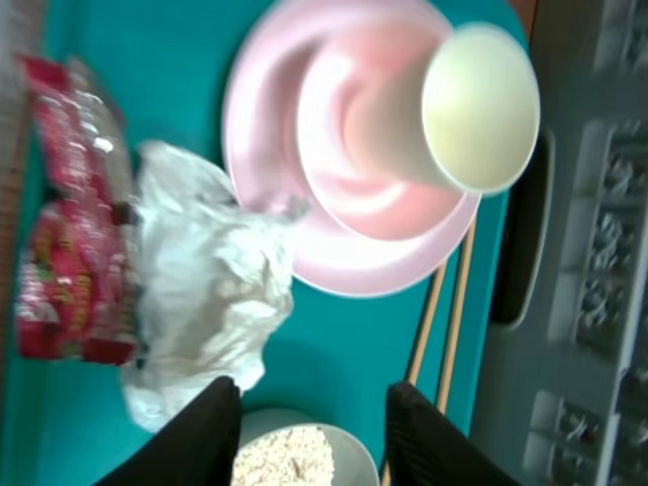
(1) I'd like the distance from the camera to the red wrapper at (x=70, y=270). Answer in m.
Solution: 0.193
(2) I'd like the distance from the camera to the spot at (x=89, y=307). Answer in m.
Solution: 0.201
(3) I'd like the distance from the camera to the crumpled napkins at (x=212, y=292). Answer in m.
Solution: 0.208
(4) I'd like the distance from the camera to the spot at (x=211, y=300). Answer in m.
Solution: 0.206
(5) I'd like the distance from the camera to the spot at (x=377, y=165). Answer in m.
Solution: 0.249
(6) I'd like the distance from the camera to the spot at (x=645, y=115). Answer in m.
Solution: 0.276
